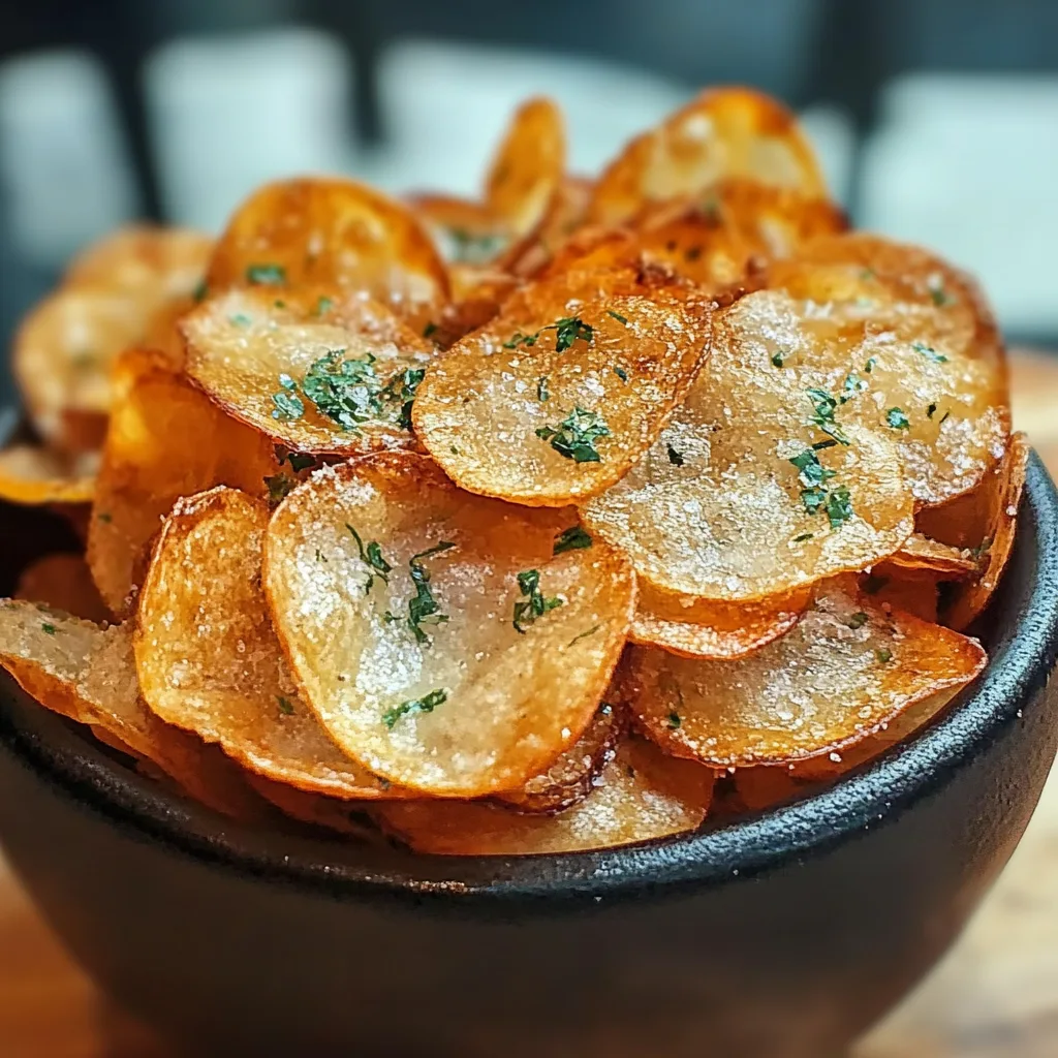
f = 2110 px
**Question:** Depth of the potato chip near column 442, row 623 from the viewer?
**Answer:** 11.2 in.

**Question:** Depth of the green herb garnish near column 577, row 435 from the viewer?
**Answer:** 11.4 in.

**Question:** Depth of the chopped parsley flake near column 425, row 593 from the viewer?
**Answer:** 11.3 in.

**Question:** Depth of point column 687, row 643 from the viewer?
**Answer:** 10.8 in.

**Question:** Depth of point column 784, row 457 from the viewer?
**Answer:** 11.6 in.

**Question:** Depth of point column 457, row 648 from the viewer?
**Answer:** 11.1 in.

